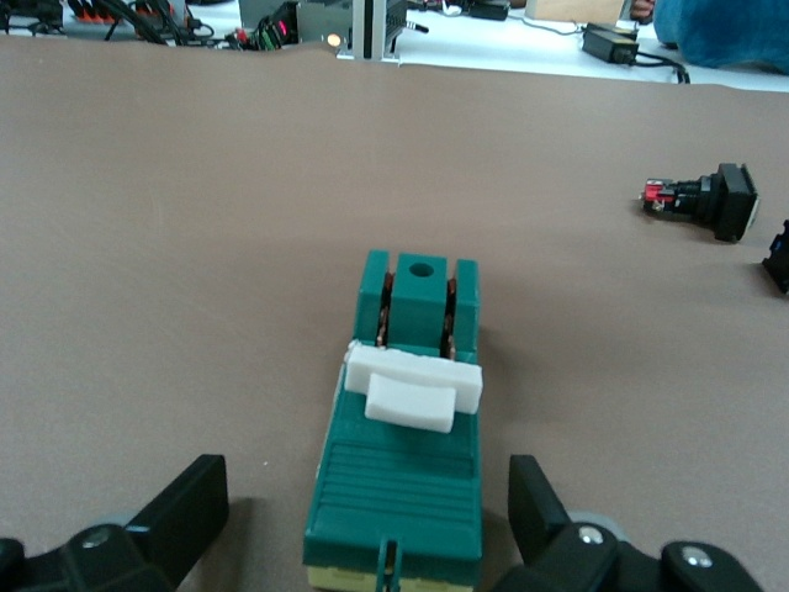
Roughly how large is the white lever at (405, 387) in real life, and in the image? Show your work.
True span ≈ 3.8 cm
Opposite edges: (345, 376), (478, 402)
Span in the image = √((478 - 345)² + (402 - 376)²) = 136 px
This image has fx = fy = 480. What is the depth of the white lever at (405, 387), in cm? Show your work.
Distance = focal length · true span / span in the image = 480 · 3.8 / 136 = 13.4 cm
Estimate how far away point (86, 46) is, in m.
0.60
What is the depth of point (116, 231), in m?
0.27
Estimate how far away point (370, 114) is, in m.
0.45
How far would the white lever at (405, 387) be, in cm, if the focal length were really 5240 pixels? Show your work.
Distance = focal length · true span / span in the image = 5240 · 3.8 / 136 = 146.4 cm
